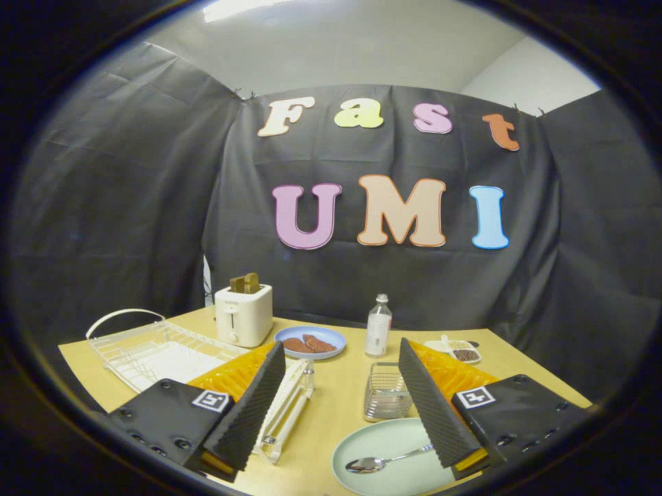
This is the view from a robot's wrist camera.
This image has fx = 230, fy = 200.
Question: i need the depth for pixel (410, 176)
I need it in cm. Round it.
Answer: Estimated at 89 centimeters.

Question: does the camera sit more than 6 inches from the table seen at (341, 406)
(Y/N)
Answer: Y

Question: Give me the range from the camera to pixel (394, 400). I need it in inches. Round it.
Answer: It's about 10 inches away.

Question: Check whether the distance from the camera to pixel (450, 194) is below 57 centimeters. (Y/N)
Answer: N

